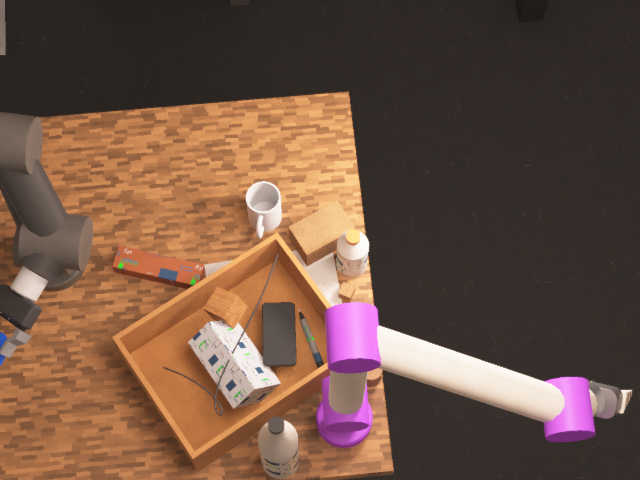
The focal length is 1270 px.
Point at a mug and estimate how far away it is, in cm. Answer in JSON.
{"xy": [263, 207], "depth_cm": 278.2}
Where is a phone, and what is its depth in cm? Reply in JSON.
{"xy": [279, 334], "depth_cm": 262.0}
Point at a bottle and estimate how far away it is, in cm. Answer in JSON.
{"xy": [279, 448], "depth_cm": 236.6}
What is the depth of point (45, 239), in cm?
233.2
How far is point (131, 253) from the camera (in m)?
2.705
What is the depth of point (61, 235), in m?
2.331
